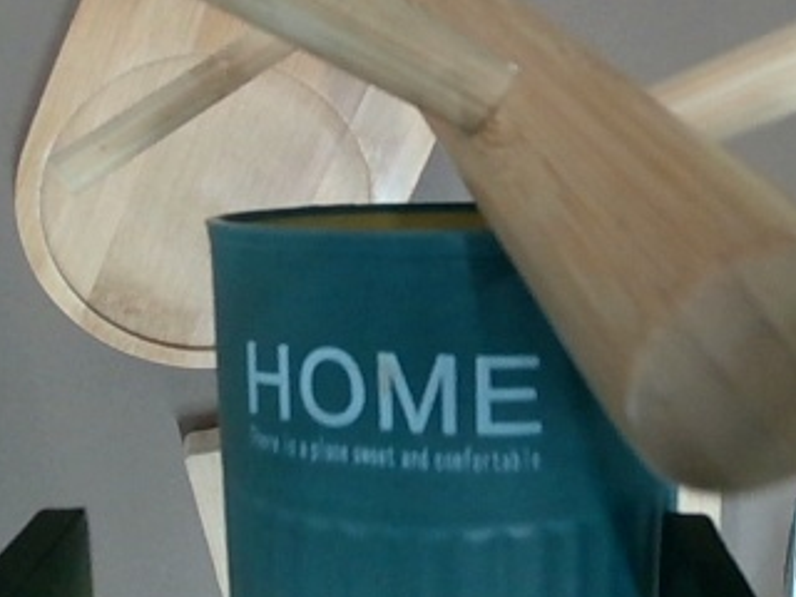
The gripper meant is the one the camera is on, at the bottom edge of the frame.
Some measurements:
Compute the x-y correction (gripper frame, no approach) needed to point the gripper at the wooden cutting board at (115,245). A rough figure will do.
Move the gripper 11 cm to the left and 3 cm up.
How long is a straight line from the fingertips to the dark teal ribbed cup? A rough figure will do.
The dark teal ribbed cup is 5 cm away.
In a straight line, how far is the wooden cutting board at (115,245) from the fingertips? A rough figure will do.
roughly 23 cm
